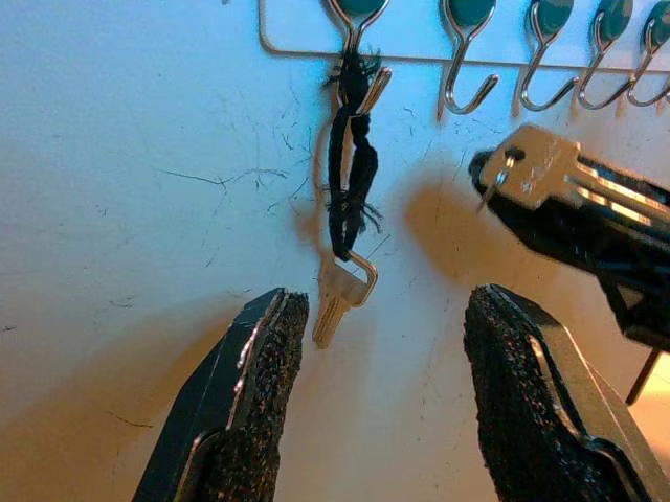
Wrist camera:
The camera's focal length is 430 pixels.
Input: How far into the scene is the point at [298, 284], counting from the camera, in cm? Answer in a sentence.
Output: In camera coordinates, the point at [298, 284] has a depth of 9.0 centimetres.
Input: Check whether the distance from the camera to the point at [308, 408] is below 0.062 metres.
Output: No
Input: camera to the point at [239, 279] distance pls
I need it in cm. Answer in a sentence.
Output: Relative to the camera, the point at [239, 279] sits at a depth of 8.2 centimetres.
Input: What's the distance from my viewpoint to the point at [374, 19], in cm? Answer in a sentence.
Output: The estimated depth of the point at [374, 19] from the camera is 8.8 centimetres.
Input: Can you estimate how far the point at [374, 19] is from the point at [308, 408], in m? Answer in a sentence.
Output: The 3D distance between the point at [308, 408] and the point at [374, 19] comes to 0.094 metres.
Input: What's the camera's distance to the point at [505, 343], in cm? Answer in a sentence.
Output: The z-distance from the camera to the point at [505, 343] is 7.8 centimetres.
